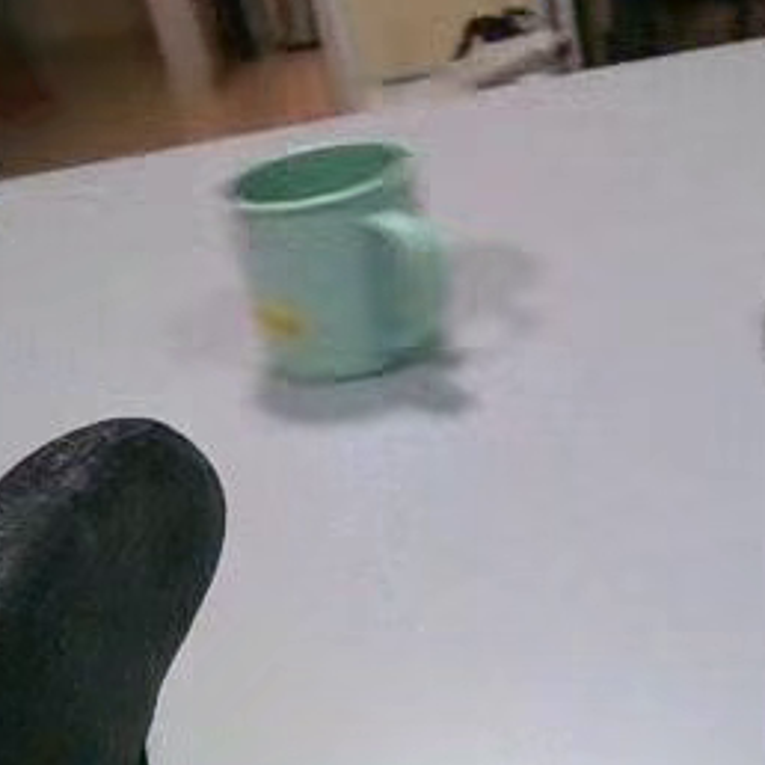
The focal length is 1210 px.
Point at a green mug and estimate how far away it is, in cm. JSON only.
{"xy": [336, 256], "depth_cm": 43.0}
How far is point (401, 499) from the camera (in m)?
0.392
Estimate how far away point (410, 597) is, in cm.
34.7
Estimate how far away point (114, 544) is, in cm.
8.3
